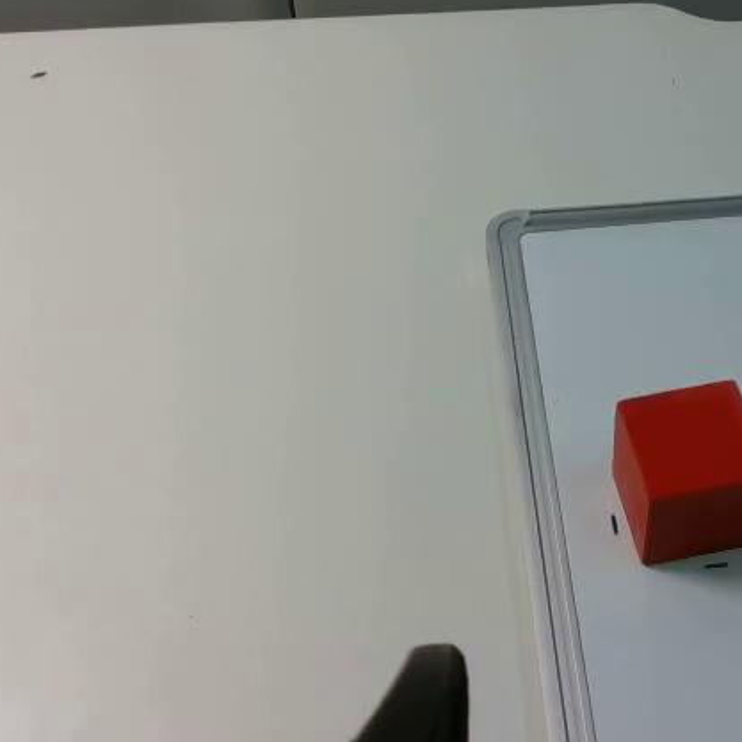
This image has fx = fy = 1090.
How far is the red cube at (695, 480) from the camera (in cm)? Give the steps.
True size ≈ 6.6 cm
Opposite edges: (677, 390), (710, 552)
Size in the image = sqrt((710 - 677)^2 + (552 - 390)^2) = 165 px
Distance from the camera = focal length * true size / size in the image = 1090 * 6.6 / 165 = 43.6 cm
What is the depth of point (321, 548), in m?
0.448
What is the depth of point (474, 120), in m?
0.653
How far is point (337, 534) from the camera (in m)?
0.453
